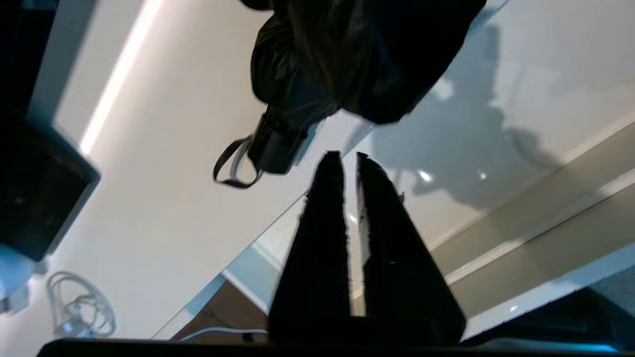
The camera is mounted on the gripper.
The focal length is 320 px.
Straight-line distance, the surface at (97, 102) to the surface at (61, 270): 30 cm.
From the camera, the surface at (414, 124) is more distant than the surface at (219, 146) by 5 cm.
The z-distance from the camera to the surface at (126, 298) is 44 cm.
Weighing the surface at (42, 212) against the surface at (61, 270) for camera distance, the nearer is the surface at (42, 212).
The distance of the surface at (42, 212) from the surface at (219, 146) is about 27 cm.
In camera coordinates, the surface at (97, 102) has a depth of 32 cm.
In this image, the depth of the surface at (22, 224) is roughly 40 cm.
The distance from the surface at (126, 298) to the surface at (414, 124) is 44 cm.
